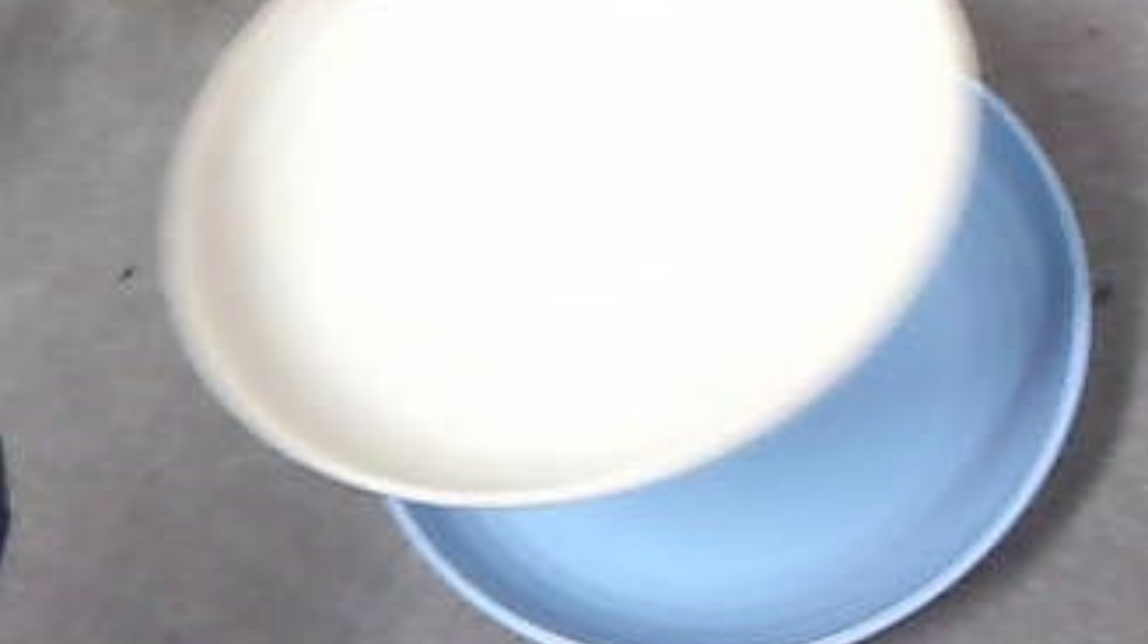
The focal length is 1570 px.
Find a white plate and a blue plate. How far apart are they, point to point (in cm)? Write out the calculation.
White plate: pixel (551, 204), depth ≈ 39.2 cm
Blue plate: pixel (778, 554), depth ≈ 40.4 cm
Offset across the image ≈ 10.7 cm
Depth offset = 40.4 - 39.2 = 1.2 cm
Straight-line distance = √(offset across the image² + depth offset²) = √(10.7² + 1.2²) = 10.8 cm
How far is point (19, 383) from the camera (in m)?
0.50
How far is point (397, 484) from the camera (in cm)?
33.6
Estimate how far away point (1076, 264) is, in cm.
40.1
